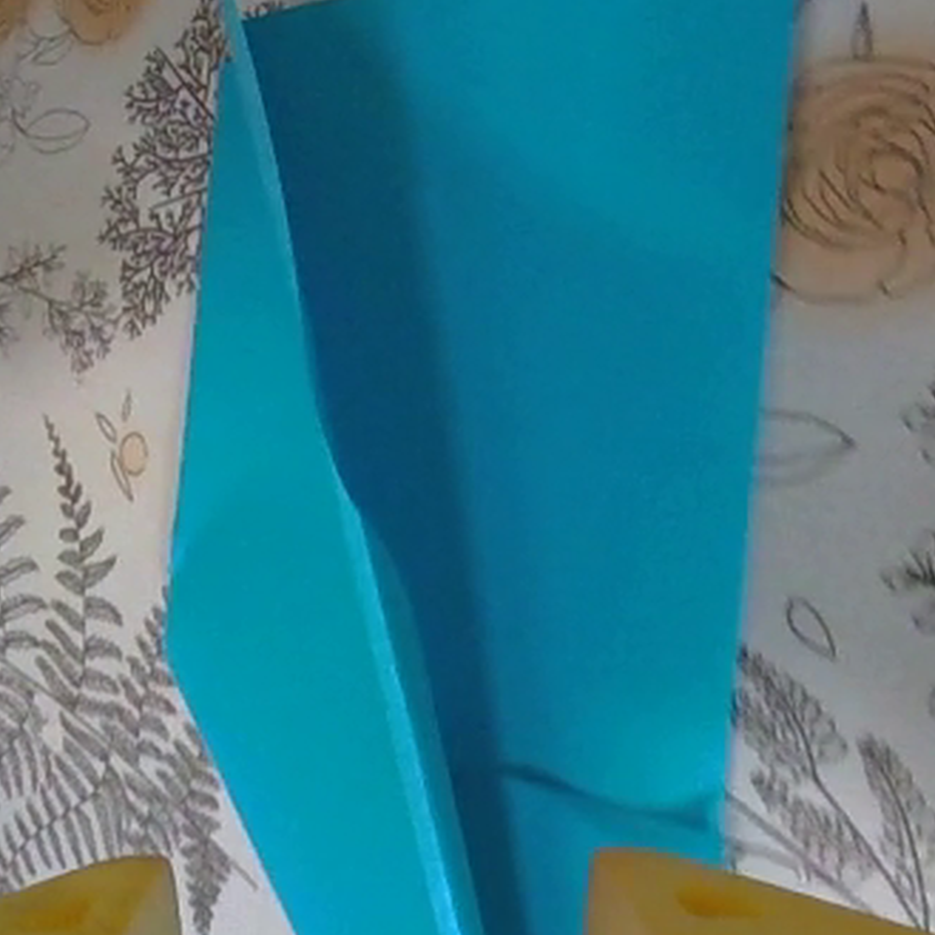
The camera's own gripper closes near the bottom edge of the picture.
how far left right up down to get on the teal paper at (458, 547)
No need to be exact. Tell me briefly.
It needs 1 centimeter right and 0 centimeters up.
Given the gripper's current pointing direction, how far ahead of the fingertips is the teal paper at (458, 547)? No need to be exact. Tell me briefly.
About 6 centimeters.
